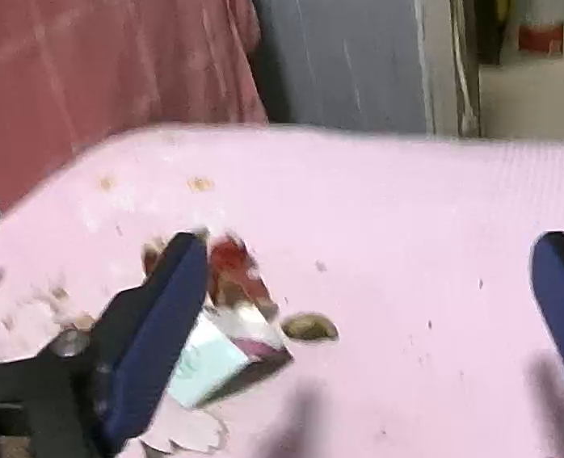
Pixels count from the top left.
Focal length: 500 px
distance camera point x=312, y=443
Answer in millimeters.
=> 164 millimeters.
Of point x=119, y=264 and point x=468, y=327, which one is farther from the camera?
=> Point x=119, y=264.
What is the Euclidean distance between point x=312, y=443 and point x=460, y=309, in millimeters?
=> 80 millimeters.
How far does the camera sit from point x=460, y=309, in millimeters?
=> 191 millimeters.
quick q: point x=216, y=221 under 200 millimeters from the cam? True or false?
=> False.
